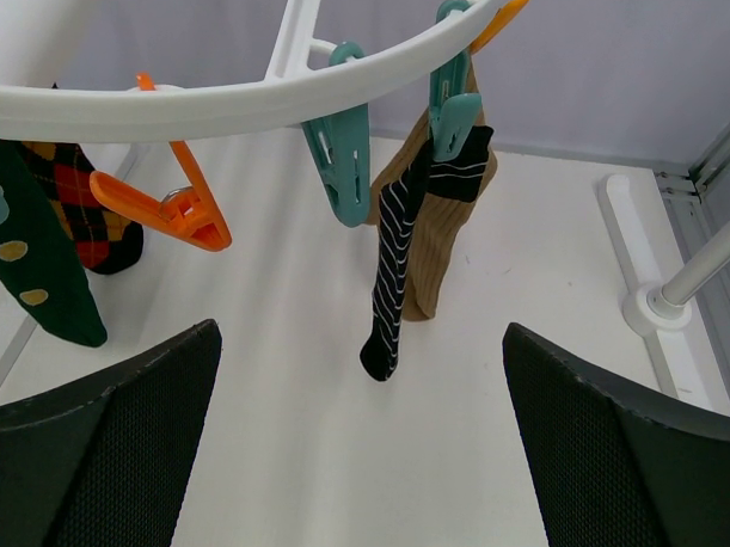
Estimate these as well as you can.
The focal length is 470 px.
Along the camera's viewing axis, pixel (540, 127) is 24 inches out.
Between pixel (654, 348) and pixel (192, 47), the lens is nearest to pixel (654, 348).
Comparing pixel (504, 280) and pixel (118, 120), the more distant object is pixel (504, 280).
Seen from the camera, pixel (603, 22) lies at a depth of 19 inches.
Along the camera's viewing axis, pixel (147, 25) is 22 inches out.
